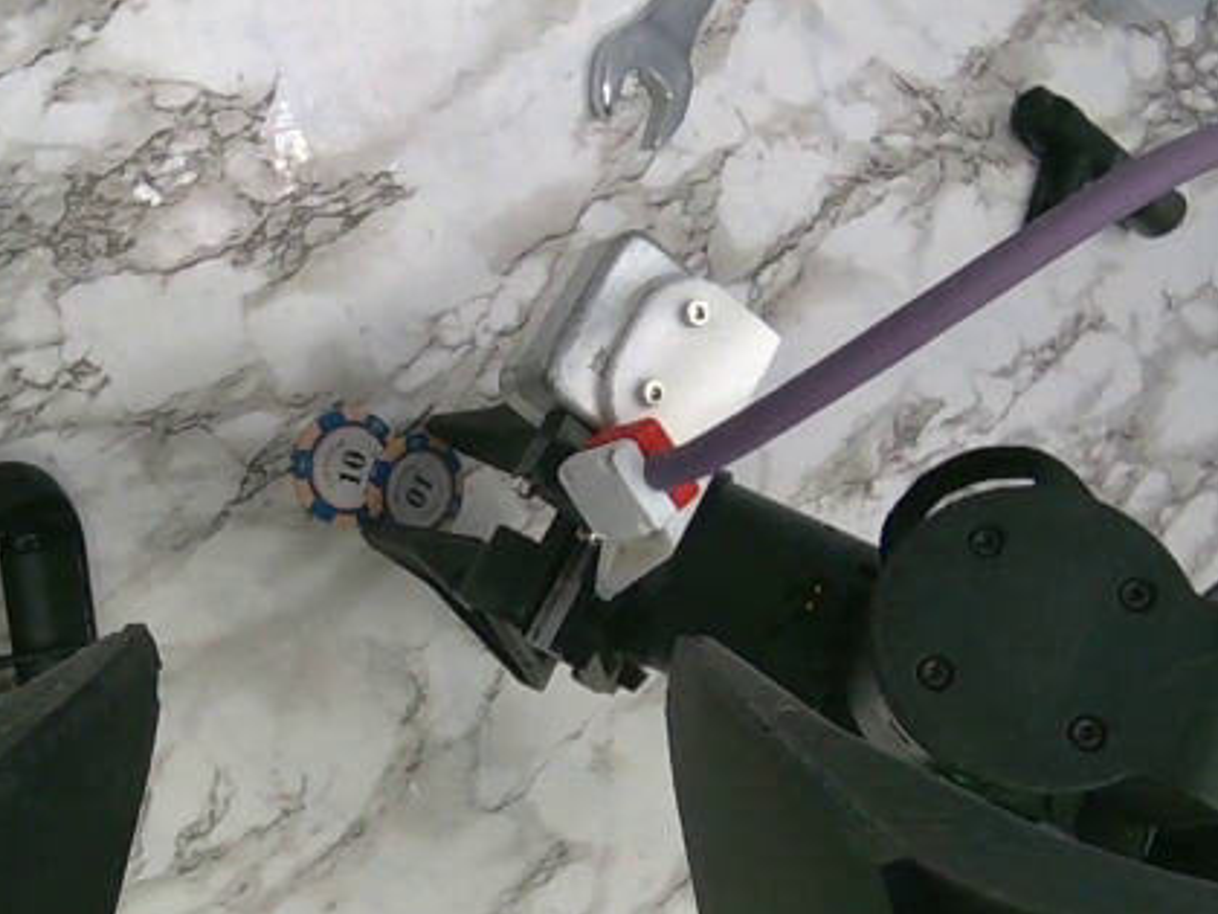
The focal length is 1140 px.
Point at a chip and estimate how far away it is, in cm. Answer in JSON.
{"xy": [340, 448], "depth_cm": 38.3}
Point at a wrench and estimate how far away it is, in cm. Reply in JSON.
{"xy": [648, 50], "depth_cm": 42.5}
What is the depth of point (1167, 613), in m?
0.202
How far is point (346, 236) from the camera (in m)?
0.377
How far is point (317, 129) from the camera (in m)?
0.367
